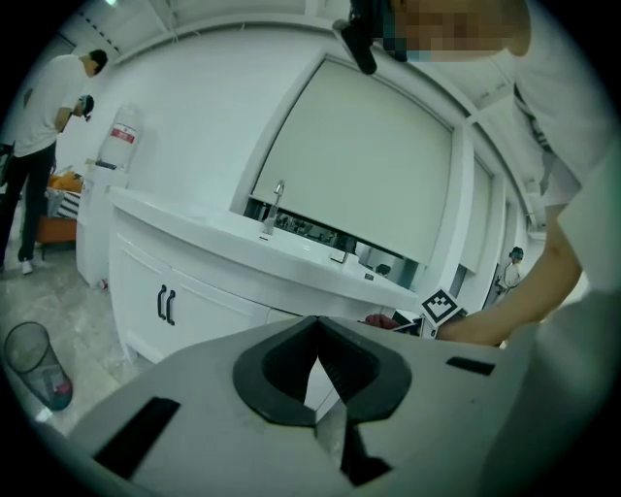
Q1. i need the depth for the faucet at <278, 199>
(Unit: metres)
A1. 0.663

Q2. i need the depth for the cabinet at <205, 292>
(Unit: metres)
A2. 0.308

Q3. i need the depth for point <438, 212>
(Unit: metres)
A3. 1.031

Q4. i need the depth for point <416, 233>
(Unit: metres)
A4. 1.019

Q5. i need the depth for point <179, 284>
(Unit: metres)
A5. 0.297

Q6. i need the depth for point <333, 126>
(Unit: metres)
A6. 0.878

